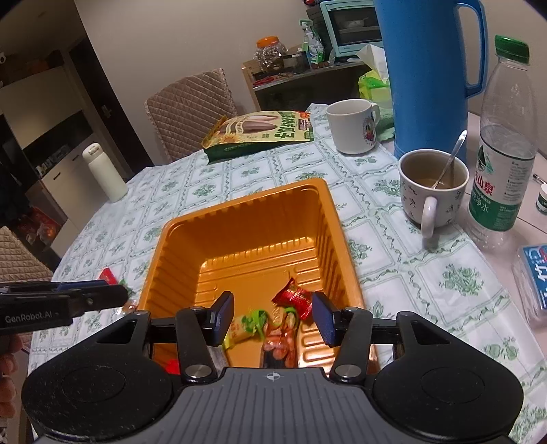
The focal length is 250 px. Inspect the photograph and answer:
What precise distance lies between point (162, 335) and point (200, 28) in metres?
1.471

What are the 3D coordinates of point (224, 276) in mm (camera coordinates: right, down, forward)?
(-60, 49, 312)

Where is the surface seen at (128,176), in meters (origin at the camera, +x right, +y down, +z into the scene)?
(-1.911, -0.797, 2.915)

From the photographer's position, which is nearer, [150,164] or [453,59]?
[453,59]

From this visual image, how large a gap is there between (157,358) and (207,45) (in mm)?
1421

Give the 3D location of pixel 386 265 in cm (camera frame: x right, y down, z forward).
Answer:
(12.0, 3.0, 25.1)

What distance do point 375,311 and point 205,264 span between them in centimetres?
22.3

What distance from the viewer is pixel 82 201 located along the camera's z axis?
2.068 m

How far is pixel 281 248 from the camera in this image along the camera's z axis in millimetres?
316

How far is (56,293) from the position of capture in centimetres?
12.5

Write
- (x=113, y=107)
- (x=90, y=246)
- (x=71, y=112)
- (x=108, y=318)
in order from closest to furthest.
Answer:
(x=108, y=318), (x=90, y=246), (x=71, y=112), (x=113, y=107)

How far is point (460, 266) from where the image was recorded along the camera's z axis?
21.3 centimetres

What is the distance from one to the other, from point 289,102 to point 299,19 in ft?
1.627

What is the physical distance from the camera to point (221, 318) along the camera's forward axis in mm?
100

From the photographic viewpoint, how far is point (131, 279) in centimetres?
37.0

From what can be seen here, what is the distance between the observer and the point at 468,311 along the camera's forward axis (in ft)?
0.585

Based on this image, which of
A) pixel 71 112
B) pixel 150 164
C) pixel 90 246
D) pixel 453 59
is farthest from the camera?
pixel 150 164

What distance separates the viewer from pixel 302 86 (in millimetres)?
1260

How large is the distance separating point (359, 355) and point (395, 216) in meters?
0.265

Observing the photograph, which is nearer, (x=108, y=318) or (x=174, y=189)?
(x=108, y=318)

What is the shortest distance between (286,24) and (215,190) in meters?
1.160

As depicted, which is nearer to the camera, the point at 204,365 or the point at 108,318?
the point at 204,365

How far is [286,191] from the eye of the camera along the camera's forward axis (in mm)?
290
